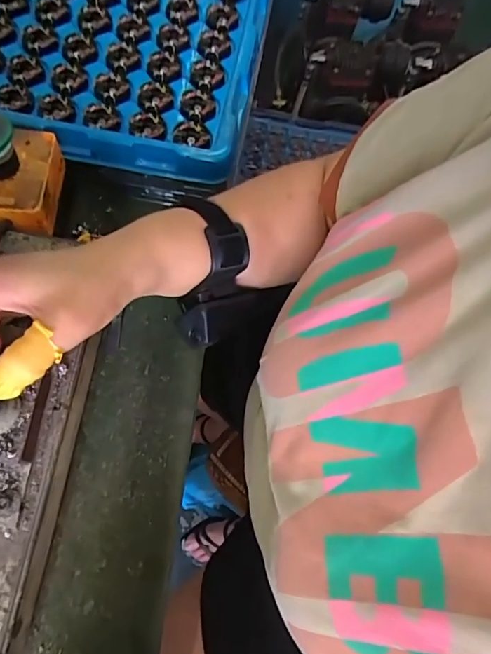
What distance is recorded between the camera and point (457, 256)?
0.724 feet

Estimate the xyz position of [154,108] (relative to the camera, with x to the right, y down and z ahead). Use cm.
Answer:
(-8.3, -19.1, 40.5)

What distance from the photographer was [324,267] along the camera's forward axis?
0.294 metres

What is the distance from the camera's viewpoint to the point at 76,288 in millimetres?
232

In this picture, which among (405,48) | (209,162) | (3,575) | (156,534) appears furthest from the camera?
(405,48)

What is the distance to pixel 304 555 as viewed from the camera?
252mm

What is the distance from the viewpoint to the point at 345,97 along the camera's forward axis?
87.4cm

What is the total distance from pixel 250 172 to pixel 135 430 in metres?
0.599

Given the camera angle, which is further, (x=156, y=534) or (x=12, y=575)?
(x=156, y=534)

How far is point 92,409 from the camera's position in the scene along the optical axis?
0.342 metres

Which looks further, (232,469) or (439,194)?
(232,469)

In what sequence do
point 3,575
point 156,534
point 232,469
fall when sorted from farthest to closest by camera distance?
1. point 232,469
2. point 156,534
3. point 3,575

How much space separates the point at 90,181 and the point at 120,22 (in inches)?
6.56

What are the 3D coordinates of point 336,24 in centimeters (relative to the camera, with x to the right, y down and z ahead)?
(16.1, -55.3, 89.6)

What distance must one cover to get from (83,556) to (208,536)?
0.549m

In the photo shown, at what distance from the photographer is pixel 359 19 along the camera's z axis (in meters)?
0.917

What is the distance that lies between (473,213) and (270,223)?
0.151 m

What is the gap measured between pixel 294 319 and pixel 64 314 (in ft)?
0.469

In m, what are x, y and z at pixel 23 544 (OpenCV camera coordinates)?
(-0.140, 0.138, 0.256)

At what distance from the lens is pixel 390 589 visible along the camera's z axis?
0.216 metres

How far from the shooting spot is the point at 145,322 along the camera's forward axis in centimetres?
37.4

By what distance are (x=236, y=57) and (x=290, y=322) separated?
11.19 inches
